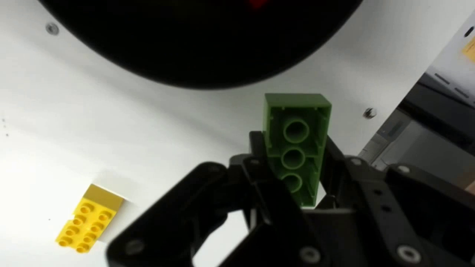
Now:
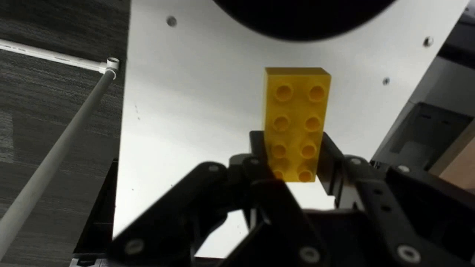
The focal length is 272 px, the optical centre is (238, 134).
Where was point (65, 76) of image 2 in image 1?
hidden
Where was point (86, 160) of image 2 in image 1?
hidden
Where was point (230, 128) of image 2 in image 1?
[126, 166]
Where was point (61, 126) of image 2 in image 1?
hidden
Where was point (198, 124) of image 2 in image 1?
[85, 154]
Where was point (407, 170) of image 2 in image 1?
on the gripper
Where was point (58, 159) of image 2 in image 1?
out of view
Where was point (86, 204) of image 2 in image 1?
hidden
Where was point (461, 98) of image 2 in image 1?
[436, 167]
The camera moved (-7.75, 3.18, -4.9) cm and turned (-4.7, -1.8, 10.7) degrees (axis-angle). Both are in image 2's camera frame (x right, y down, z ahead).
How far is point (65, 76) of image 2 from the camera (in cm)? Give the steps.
In image 1: hidden, so can't triangulate
Depth by eye ≈ 104.4 cm
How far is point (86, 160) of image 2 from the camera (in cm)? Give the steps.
In image 1: hidden, so can't triangulate
Depth by eye ≈ 125.8 cm
